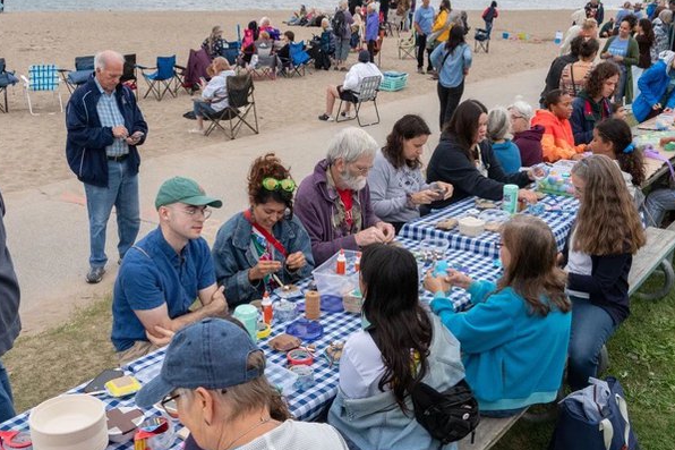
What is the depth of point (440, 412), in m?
2.631
